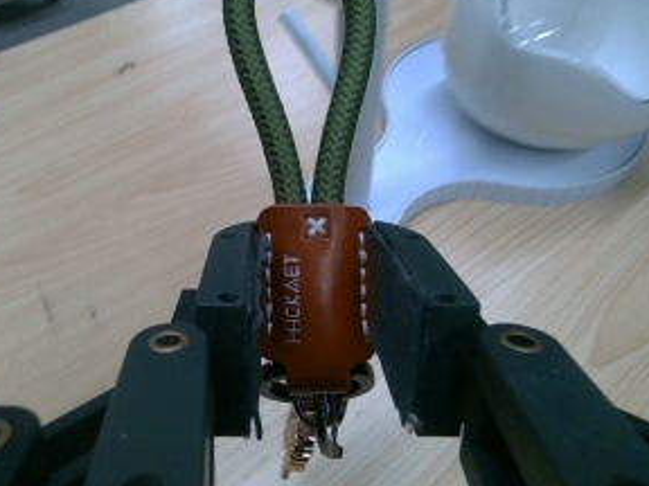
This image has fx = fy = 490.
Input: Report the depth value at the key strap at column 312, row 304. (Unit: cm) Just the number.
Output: 9.5
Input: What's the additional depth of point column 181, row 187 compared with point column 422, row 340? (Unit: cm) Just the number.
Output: 22.7
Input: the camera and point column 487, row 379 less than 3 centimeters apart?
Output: no
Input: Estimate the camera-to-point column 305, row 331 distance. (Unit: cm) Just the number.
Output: 9.5
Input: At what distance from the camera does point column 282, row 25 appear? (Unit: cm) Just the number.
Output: 42.1
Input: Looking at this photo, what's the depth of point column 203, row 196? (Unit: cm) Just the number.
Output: 30.2
